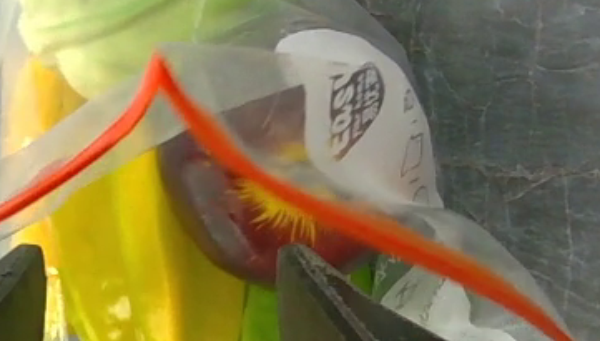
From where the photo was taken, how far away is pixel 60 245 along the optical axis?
20.5 cm

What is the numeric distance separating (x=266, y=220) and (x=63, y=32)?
92 millimetres

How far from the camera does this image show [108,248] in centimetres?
20.9

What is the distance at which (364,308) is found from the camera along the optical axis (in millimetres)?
110

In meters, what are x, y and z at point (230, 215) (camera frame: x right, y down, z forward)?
(-0.019, 0.012, 0.190)

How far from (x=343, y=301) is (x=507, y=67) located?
6.08 inches

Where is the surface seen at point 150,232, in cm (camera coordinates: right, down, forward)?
(-4.4, 1.8, 20.5)

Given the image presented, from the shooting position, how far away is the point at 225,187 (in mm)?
190

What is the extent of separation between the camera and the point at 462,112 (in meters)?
0.252

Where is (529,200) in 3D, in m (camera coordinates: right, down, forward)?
(0.068, 0.009, 0.234)

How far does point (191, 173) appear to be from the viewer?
0.193m

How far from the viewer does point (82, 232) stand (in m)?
0.207

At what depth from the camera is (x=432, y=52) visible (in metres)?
0.264

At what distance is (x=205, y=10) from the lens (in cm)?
21.7
